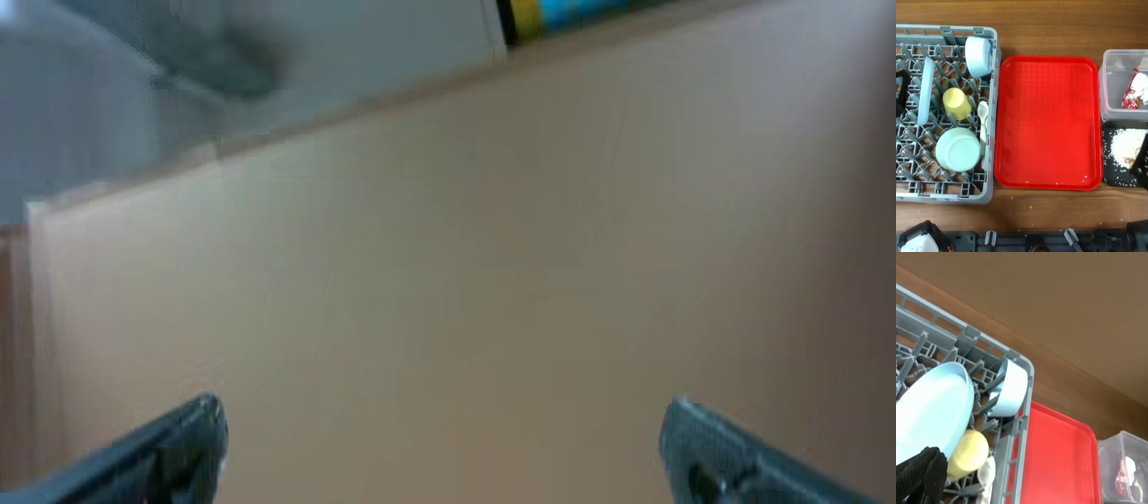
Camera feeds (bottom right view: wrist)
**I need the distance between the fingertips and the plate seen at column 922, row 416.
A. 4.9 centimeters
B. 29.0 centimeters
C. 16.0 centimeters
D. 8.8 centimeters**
B.

